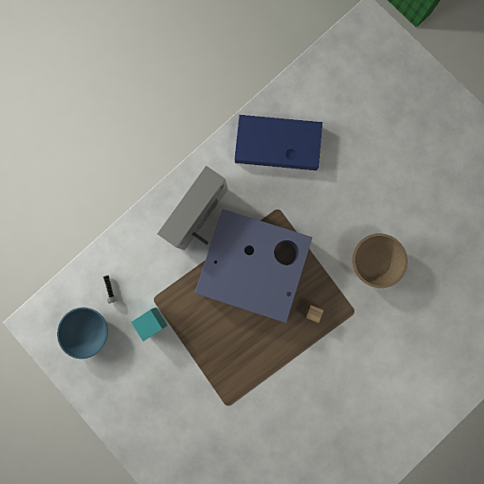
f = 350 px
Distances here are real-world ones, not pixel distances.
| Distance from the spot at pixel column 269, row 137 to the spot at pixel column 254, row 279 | 281 millimetres |
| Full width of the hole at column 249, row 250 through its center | 19 millimetres |
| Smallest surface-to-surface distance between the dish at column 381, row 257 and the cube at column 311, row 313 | 89 millimetres |
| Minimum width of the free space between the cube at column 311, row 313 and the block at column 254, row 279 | 35 millimetres |
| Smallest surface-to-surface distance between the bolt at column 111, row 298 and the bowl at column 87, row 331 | 24 millimetres |
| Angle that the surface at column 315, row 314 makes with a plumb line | 90° |
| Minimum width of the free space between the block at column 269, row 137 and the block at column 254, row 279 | 104 millimetres |
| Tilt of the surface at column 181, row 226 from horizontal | 0° |
